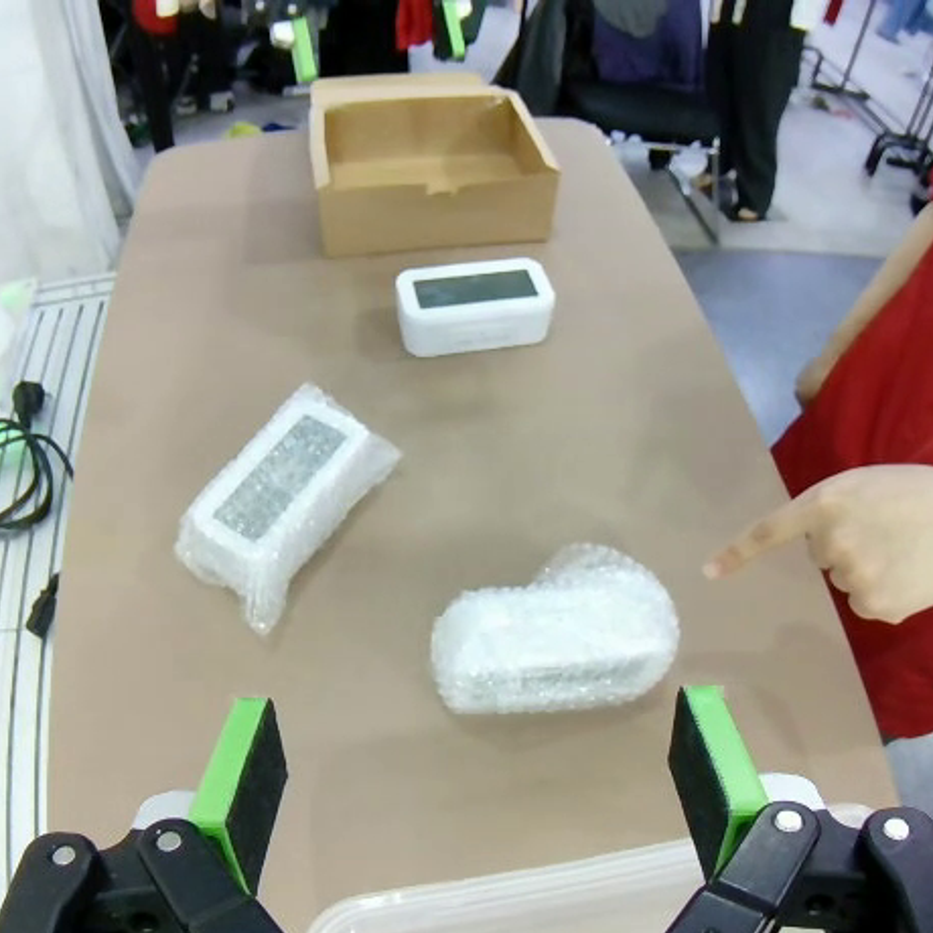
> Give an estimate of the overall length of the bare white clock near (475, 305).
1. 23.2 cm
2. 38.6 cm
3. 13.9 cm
3
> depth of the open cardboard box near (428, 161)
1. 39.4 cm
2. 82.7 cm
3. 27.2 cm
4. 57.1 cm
2
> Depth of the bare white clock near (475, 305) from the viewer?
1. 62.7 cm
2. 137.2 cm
1
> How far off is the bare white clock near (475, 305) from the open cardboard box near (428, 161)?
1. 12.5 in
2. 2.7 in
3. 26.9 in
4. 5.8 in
1
